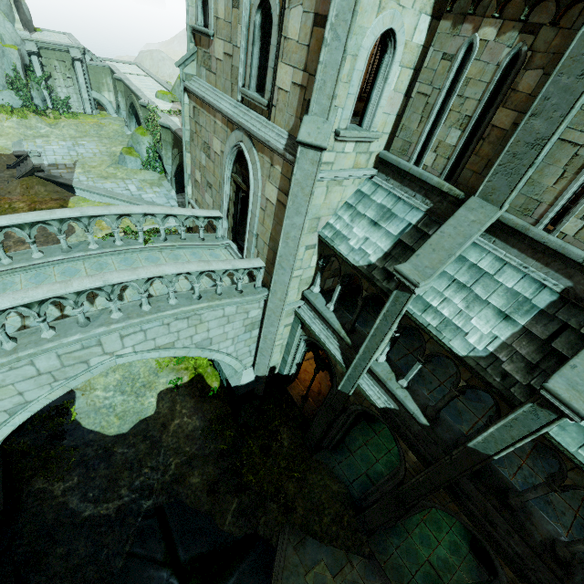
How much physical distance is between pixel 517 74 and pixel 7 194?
2882 centimetres

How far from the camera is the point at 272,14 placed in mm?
6676

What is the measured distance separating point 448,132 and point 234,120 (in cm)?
565

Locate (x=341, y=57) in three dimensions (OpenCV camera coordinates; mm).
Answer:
(944, -4460, 5543)

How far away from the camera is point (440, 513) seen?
1150cm

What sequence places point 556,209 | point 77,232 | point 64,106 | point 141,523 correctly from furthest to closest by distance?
point 64,106 → point 77,232 → point 141,523 → point 556,209

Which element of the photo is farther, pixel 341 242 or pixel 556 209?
pixel 341 242

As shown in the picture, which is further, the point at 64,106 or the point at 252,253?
the point at 64,106

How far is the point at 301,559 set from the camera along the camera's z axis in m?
9.81

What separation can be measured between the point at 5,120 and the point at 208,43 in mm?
28875

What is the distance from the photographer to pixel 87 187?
2170 cm

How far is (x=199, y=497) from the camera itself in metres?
10.7

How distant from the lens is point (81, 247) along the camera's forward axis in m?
8.73

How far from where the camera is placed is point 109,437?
11.4 m

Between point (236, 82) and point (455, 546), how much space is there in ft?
57.2

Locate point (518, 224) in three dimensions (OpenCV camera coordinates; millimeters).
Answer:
(4505, -1350, 5801)

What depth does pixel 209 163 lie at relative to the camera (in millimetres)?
10992

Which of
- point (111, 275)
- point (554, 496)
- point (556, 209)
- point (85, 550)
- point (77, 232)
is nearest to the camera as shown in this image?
point (556, 209)

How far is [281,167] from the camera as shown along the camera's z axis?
7441 mm

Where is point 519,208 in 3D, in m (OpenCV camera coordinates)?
(4.59, -1.68, 5.88)

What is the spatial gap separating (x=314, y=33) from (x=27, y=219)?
26.4ft

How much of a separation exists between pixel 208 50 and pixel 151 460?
14.6 m

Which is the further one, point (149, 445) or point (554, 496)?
point (149, 445)
